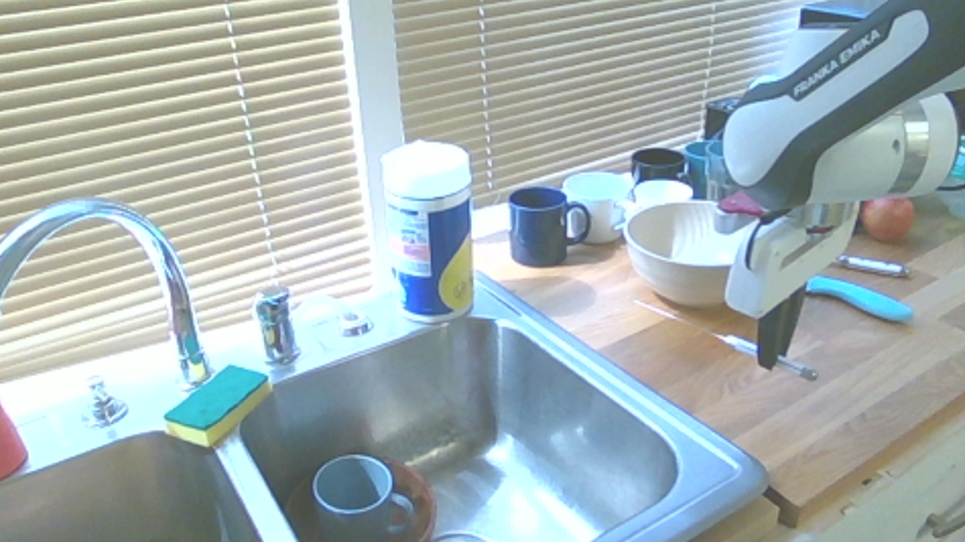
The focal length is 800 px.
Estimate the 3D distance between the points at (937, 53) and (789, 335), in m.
0.418
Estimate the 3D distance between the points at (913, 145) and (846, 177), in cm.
5.6
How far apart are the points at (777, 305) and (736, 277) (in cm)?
9.1
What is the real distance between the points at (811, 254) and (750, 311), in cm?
10.9
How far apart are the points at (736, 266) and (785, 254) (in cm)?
5.5
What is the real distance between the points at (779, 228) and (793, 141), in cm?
18.0
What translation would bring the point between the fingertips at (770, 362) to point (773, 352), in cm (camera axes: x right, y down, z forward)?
-0.7, -1.5, -2.2
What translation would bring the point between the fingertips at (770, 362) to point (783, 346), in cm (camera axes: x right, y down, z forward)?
0.4, -2.0, -2.1
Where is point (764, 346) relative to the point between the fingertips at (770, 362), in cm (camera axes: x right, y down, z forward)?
-1.3, -2.0, -1.8
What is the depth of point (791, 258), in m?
0.750
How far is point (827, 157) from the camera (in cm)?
57.2
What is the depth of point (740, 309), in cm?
72.4
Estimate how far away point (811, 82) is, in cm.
55.3
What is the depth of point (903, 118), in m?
0.601
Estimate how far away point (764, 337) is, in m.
0.811
